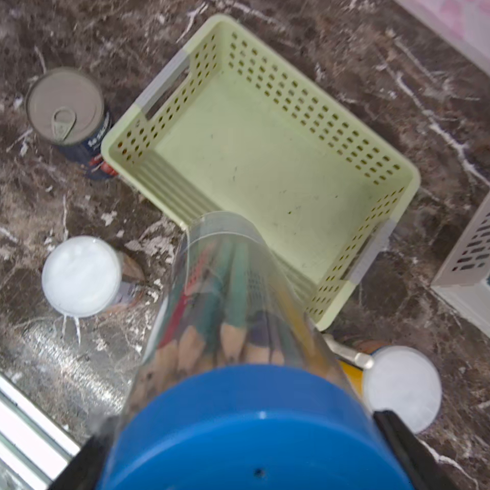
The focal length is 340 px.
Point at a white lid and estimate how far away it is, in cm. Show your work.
Location: (83, 267)
Endpoints: (42, 276), (121, 276)
Size in the image = 121 - 42 = 79 px
Real size: about 6.7 cm
Distance = focal length * real size / size in the image = 340 * 6.7 / 79 = 28.8 cm
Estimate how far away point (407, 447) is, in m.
0.08
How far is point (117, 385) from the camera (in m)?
0.40
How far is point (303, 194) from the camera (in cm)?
45.5
